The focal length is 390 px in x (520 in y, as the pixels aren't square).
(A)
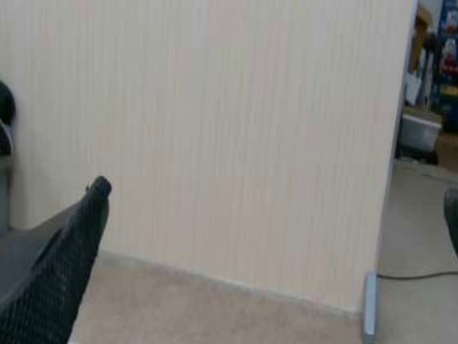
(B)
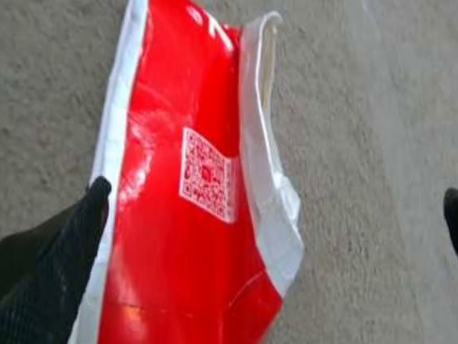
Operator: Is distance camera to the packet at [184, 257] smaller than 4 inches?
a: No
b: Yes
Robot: a: No
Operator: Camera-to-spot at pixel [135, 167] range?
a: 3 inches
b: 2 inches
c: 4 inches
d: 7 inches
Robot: d: 7 inches
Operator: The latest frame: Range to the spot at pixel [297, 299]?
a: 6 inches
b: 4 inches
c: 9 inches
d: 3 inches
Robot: c: 9 inches
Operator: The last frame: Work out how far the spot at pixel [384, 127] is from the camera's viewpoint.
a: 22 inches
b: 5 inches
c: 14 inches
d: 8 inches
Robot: c: 14 inches
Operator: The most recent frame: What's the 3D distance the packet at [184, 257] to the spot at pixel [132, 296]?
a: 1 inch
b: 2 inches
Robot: a: 1 inch
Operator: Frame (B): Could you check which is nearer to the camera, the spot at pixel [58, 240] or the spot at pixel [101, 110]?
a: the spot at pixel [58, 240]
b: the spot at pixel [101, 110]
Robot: a: the spot at pixel [58, 240]
